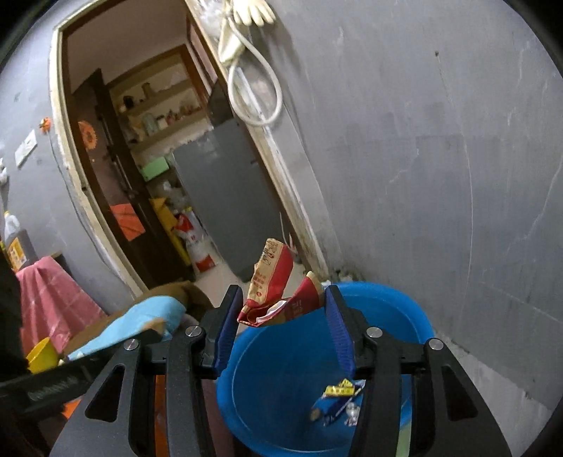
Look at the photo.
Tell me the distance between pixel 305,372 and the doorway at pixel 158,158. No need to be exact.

186 centimetres

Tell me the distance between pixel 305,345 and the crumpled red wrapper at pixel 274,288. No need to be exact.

30 centimetres

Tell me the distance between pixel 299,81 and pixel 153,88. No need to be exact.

181 centimetres

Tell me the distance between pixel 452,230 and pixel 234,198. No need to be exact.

99 centimetres

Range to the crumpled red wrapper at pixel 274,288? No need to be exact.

11 centimetres

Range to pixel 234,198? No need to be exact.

112 centimetres

